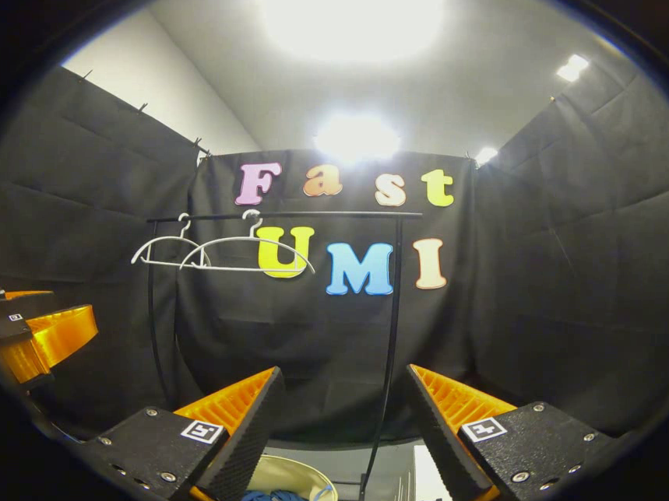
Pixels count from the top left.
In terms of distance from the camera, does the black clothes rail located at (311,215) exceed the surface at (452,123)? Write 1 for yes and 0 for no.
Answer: 0
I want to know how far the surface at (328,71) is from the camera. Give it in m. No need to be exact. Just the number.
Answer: 1.85
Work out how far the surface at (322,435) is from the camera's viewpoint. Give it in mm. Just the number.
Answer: 981
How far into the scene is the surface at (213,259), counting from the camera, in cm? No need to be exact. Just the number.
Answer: 127
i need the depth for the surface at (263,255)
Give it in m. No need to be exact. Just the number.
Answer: 1.29
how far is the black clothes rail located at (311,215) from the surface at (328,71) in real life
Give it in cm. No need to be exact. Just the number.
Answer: 224
